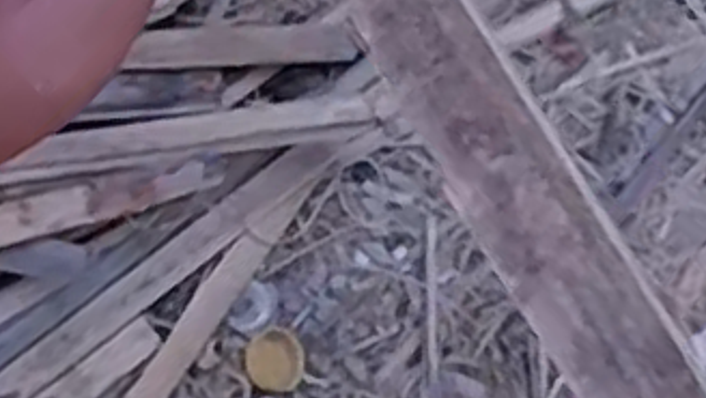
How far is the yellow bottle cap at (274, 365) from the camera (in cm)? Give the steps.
Endpoints: (274, 327), (274, 394)
Physical size ≈ 4.3 cm
Size in the image = 394 - 327 = 67 px
Focal length ≈ 1260 px
Distance from the camera = focal length · physical size / size in the image = 1260 · 4.3 / 67 = 80.9 cm
